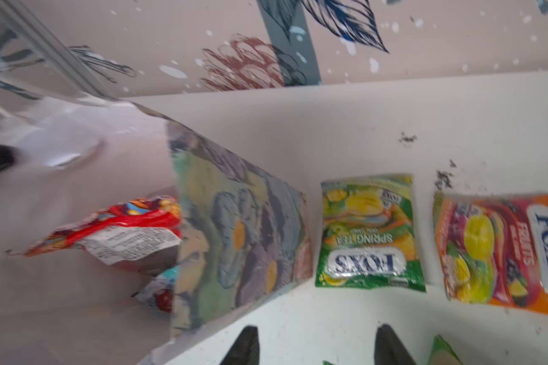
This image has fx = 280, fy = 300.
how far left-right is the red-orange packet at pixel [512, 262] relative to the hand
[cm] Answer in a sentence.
With respect to the gripper tips, the lateral displacement of the red-orange packet at pixel [512, 262] is 21.2 cm right.
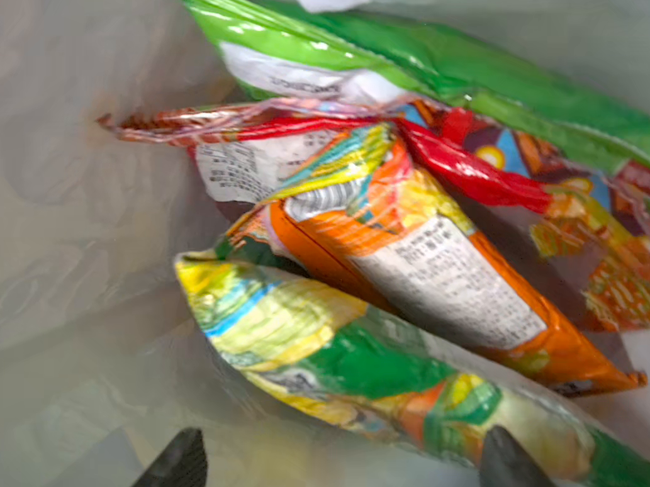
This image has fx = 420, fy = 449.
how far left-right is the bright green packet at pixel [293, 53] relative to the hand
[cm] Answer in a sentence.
With respect to the gripper tips, the lateral displacement of the bright green packet at pixel [293, 53] is 1.6 cm left.
